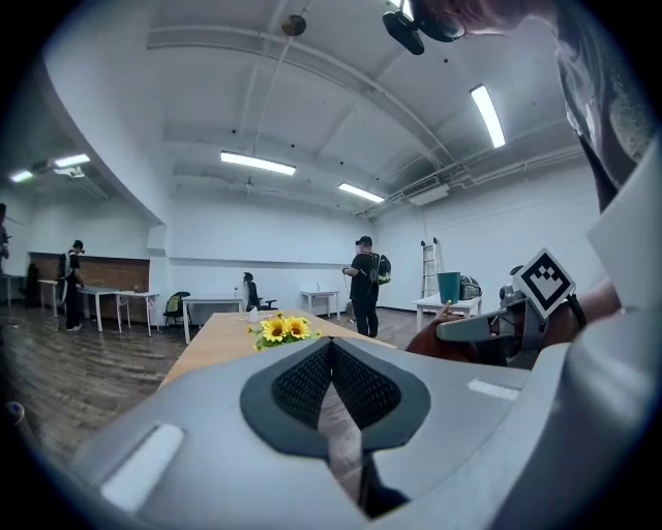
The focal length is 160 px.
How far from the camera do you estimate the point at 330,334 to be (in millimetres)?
759

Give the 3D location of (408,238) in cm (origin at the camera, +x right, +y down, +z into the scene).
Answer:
(216.0, -64.2, 409.4)

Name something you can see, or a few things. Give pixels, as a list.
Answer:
- plant (283, 329)

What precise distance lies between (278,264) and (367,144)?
10.445 feet

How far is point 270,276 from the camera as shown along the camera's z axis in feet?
11.406

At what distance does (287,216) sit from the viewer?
3712mm

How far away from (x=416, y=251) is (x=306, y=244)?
2.908 metres

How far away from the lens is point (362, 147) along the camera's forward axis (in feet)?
8.455

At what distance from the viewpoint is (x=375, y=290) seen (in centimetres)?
210.2

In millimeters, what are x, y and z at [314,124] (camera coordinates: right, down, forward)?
(-263, -2241, 2063)

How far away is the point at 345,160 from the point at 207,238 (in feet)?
11.046

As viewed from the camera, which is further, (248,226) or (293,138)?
(248,226)

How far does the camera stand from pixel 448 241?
3.187 meters

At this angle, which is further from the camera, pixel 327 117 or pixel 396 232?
pixel 396 232

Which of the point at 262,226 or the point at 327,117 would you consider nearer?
the point at 327,117

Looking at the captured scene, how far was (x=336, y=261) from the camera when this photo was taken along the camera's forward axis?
4.347 m

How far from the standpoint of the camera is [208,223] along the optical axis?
110.26 inches

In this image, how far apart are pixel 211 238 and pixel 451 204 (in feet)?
18.185
